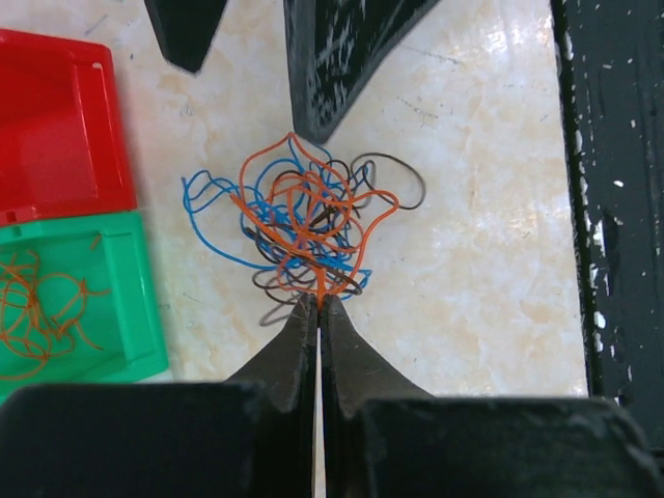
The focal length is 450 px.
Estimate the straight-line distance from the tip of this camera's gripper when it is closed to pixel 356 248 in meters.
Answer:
0.178

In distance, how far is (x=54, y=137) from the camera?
1.163 ft

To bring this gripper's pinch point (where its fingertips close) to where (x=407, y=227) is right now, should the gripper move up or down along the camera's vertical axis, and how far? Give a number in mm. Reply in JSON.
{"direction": "up", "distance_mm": 35}

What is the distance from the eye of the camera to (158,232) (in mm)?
352

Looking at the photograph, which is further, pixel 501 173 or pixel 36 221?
pixel 501 173

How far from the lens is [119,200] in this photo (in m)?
0.313

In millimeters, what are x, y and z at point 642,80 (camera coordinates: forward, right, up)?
(298, 205, 111)

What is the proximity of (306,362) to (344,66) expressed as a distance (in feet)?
0.227

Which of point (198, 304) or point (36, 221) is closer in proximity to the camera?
point (36, 221)

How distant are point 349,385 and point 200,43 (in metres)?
0.129

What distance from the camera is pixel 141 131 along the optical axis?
0.347 meters

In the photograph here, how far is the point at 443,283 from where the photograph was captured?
0.329 m

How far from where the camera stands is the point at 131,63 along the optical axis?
34.3 cm

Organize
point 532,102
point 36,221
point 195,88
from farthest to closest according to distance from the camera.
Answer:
point 195,88 > point 532,102 > point 36,221

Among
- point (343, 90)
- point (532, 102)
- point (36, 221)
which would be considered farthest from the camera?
point (532, 102)

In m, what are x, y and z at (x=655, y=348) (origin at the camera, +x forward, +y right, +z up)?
(0.313, 0.224, -0.069)

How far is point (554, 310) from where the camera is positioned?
32.2cm

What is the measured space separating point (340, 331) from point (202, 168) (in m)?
0.269

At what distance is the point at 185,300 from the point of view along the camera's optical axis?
1.164ft

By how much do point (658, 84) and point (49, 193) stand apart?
45.4 cm

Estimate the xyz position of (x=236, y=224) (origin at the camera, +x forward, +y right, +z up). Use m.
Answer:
(0.344, -0.074, 0.019)

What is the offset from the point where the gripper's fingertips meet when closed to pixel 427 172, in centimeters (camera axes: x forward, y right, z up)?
(17.4, 7.2, 7.4)

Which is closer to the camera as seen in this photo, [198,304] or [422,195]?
[422,195]

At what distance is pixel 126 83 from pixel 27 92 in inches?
2.96

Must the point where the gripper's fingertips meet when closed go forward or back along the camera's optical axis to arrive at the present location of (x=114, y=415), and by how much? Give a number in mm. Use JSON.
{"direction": "back", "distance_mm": 117}

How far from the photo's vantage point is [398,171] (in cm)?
32.6

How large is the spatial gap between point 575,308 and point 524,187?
0.093 m
